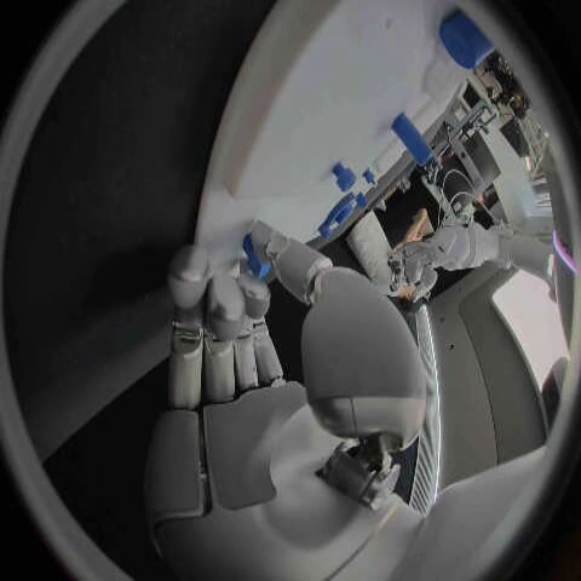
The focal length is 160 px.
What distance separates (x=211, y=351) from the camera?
8.8 cm

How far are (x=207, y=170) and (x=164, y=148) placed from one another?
0.02 meters

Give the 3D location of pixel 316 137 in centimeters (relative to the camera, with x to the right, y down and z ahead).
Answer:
(1.4, -5.4, 6.0)

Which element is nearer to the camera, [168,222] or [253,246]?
[168,222]

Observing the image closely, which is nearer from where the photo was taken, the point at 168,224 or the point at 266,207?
the point at 168,224

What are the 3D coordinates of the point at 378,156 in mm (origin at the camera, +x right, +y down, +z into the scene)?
(123, -141, 170)

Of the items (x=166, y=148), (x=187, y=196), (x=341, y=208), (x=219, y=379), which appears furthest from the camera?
(x=341, y=208)

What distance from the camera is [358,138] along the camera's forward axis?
0.274 feet

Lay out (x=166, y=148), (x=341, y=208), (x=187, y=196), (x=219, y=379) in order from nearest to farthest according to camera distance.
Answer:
(x=166, y=148) → (x=187, y=196) → (x=219, y=379) → (x=341, y=208)

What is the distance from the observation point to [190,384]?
7.6cm

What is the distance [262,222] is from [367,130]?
0.09 m

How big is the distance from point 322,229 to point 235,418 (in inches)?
10.08

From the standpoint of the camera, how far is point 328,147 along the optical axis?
0.237 ft

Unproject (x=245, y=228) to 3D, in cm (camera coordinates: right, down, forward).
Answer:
(-2.9, -3.4, 11.0)

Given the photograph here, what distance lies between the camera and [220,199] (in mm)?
72

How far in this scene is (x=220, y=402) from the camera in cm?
8.4

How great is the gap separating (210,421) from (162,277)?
0.07 metres

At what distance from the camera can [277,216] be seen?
13.0 centimetres

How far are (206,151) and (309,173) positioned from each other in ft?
0.18

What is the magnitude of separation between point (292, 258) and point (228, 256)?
0.183ft

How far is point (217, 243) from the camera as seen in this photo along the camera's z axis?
9.9cm

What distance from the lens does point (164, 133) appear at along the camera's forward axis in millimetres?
36
